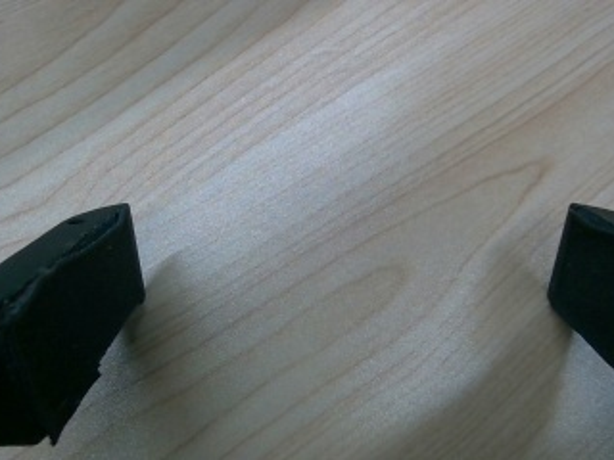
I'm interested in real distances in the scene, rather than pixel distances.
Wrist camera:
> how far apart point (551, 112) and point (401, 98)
4.3 centimetres
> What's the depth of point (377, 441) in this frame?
8.6 centimetres
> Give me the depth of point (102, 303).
7.4 centimetres
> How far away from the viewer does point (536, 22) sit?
12.9 centimetres
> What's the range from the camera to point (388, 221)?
10.4 centimetres
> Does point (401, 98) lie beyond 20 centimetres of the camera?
no
